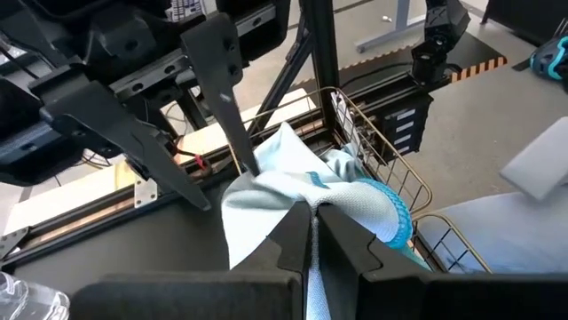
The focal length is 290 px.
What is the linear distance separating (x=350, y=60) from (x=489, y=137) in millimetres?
1074

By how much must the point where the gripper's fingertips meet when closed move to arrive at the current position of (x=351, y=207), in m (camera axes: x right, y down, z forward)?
(0.015, -0.002, 0.003)

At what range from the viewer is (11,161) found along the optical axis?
0.493 ft

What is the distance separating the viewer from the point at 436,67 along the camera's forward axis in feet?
1.95

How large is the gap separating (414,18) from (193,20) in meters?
2.60

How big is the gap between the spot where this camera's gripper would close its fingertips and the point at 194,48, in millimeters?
107

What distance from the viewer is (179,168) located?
0.498 feet

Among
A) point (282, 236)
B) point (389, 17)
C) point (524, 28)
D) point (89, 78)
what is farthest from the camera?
point (389, 17)

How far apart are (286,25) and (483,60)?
229.1 cm

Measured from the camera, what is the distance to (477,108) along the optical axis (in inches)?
66.70

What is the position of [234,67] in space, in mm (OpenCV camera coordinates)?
(-32, -59, 176)

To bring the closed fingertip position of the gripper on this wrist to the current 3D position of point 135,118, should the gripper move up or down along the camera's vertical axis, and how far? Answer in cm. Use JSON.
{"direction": "up", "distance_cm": 4.2}

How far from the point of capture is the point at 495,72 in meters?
1.85

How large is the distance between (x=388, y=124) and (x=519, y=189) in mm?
319

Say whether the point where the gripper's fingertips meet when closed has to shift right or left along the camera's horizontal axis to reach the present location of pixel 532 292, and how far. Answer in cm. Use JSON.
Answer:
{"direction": "right", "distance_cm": 2.0}

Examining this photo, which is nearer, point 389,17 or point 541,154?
point 541,154

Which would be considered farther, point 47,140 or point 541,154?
point 541,154

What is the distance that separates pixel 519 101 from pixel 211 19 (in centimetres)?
208.3

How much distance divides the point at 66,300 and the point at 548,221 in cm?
94.3

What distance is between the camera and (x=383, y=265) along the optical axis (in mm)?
61

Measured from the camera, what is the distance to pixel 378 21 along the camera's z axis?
242.7 centimetres

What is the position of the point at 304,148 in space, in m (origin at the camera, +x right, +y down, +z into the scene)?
(0.029, -0.022, 0.450)

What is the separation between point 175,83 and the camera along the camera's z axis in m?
0.18

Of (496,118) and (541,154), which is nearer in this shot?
(541,154)

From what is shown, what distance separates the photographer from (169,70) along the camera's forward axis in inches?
6.80

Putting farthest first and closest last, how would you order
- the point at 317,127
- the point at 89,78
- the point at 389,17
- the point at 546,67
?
the point at 389,17, the point at 546,67, the point at 317,127, the point at 89,78

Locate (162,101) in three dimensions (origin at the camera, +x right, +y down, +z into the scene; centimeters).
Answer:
(-8.2, -4.0, 18.9)
